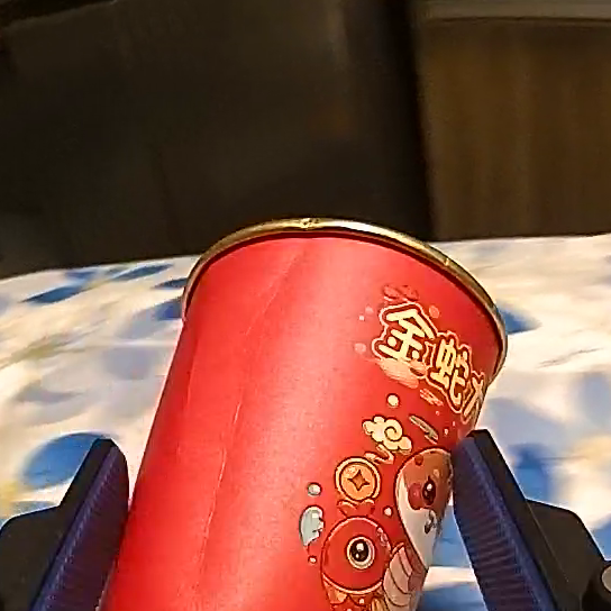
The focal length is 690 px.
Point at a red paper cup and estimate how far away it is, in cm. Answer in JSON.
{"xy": [339, 354], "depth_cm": 10.7}
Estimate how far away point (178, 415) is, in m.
0.112
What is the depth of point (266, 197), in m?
0.945
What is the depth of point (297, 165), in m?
0.887
